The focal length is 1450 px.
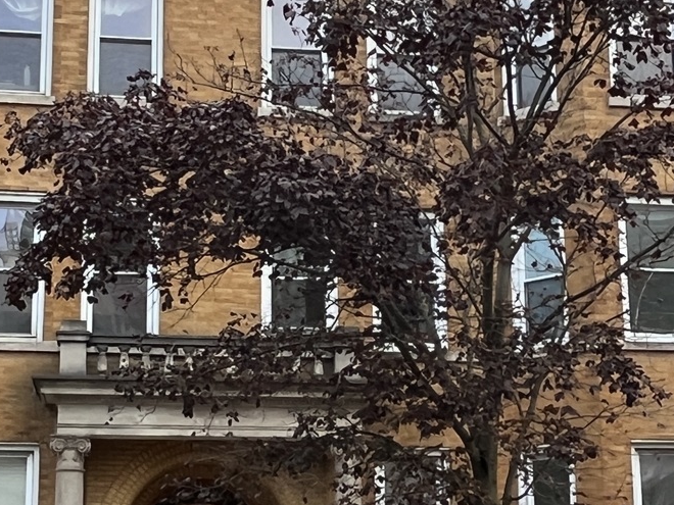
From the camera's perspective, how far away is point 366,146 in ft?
40.4

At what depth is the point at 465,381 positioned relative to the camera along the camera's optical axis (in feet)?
37.6

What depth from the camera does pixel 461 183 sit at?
11.2m

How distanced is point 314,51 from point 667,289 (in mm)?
5979

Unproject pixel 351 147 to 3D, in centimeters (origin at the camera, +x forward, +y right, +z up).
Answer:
(1456, 15, 104)

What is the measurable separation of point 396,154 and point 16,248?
321 inches

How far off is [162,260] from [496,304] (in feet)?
9.92

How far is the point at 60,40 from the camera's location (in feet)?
64.1

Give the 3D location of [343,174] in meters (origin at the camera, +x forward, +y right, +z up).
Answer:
(11.12, 0.05, 0.59)

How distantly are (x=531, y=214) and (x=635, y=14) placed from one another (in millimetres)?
2132

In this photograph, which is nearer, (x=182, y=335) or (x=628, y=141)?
(x=628, y=141)

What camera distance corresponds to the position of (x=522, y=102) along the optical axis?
60.0 ft

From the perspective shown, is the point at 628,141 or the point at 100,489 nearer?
the point at 628,141

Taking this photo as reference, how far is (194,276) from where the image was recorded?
40.3 ft

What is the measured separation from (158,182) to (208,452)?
275 inches

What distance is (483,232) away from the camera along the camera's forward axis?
444 inches

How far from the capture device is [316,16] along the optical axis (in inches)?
497

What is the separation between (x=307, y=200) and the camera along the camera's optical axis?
10852 mm

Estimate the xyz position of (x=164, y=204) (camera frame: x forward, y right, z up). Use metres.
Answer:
(11.46, -1.36, 0.37)

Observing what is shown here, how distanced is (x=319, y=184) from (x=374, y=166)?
873mm
